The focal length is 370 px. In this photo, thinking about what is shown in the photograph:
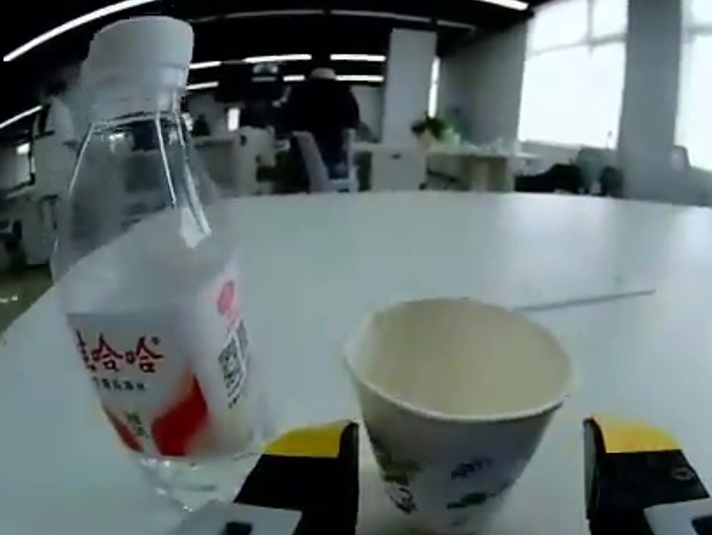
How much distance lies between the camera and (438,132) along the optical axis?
3199 mm

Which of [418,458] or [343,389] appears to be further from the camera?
[343,389]

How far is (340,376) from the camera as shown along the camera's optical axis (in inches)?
9.02

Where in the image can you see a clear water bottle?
[144, 275]

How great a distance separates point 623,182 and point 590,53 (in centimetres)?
267.6

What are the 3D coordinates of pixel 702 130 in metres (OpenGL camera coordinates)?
(2.228, 0.972, -1.547)

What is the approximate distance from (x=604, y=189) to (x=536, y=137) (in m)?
1.819

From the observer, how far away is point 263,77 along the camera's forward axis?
2831 mm

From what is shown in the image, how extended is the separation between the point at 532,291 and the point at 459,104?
19.349ft

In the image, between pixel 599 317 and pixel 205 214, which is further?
pixel 599 317

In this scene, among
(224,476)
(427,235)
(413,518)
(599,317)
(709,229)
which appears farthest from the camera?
(709,229)

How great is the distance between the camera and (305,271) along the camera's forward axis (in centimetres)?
39.6

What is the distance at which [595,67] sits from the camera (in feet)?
8.411

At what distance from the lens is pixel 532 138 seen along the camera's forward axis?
369.2 cm

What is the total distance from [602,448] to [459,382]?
2.74 inches

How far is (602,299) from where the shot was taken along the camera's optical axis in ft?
0.992

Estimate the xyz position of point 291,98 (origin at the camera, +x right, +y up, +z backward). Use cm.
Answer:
(-48.6, 109.4, -228.1)

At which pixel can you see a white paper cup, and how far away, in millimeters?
[459,401], 136 millimeters

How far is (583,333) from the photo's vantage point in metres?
0.252
